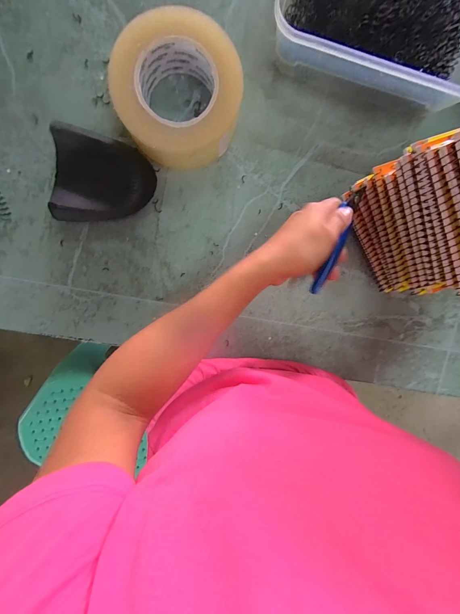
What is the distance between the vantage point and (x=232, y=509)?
145mm

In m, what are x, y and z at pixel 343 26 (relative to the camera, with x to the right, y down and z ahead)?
(0.118, -0.291, 0.295)

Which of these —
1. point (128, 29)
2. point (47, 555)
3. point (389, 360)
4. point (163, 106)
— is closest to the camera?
point (47, 555)

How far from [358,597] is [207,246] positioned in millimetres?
316

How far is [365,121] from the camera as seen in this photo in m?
0.342

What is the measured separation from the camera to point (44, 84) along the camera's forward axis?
0.322 m

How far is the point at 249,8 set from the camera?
323 mm

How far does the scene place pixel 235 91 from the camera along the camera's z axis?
0.287 m

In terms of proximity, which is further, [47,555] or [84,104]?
[84,104]

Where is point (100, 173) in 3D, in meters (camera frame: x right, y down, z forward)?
(-0.143, -0.147, 0.312)

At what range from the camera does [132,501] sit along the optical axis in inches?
6.47

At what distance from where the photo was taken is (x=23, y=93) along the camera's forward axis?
32.4 centimetres

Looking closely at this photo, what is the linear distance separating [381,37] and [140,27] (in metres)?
0.247

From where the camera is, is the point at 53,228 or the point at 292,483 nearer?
the point at 292,483

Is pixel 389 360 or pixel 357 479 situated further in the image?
pixel 389 360

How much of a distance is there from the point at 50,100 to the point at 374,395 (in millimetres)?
1511

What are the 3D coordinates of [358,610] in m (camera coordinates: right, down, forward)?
(0.056, 0.131, 0.122)

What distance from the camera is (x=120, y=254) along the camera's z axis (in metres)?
0.346

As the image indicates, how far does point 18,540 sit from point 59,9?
0.487m

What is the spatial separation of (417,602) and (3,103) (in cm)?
53.8

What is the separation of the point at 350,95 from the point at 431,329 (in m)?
0.313

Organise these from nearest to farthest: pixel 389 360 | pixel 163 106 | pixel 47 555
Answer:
1. pixel 47 555
2. pixel 163 106
3. pixel 389 360

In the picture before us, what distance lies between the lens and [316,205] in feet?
0.926
